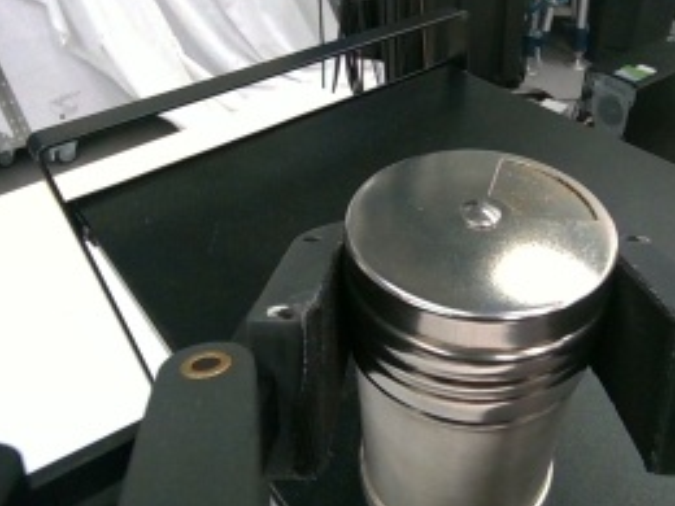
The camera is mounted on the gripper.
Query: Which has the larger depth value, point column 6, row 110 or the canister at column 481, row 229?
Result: point column 6, row 110
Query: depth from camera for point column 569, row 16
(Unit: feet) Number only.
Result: 7.0
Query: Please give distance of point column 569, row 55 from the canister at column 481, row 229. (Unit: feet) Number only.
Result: 8.2
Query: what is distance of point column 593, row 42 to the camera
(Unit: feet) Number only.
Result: 7.0
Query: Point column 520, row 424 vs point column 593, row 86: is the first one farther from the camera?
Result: No.
